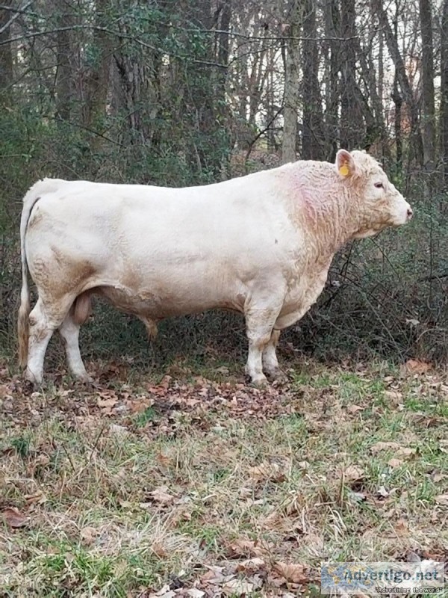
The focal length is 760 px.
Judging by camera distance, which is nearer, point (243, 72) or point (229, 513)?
point (229, 513)

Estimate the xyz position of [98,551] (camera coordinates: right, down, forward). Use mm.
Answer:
(-571, 1145, 3449)

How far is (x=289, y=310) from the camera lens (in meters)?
7.52

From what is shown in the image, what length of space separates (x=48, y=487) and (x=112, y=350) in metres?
4.11

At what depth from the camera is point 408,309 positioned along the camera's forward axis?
27.2ft

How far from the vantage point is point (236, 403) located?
20.7 ft

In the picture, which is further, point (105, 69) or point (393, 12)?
point (393, 12)

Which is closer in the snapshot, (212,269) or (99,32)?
(212,269)

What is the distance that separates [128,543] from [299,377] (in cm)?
384

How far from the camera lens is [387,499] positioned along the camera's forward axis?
4.09 m

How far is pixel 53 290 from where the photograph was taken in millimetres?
7039

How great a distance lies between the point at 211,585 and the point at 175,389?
3701mm

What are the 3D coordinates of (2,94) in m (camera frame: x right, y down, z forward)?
(-2.62, -2.42, 8.99)

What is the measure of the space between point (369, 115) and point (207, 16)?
12.6 feet

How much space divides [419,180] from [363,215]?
9.74 ft

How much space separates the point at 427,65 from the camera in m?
16.2

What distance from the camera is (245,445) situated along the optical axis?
5035mm

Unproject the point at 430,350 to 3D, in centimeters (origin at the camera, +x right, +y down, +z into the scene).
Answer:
(214, 54, 787)

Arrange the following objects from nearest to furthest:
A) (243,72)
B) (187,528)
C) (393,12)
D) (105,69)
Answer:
(187,528)
(105,69)
(243,72)
(393,12)

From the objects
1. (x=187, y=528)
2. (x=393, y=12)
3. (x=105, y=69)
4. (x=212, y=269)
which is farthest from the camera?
(x=393, y=12)

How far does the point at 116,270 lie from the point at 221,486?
127 inches

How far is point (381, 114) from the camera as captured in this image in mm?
14773

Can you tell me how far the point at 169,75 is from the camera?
9.85m
